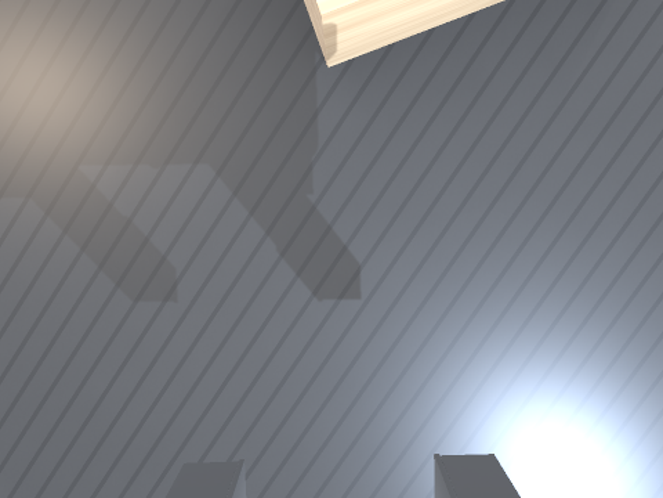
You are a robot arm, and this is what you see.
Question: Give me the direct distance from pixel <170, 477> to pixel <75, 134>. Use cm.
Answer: 12.3

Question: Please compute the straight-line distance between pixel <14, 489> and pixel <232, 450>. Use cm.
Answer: 8.0

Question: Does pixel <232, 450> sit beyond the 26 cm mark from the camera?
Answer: No

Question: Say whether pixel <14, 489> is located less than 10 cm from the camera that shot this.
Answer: No

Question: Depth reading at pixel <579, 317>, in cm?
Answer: 18.7

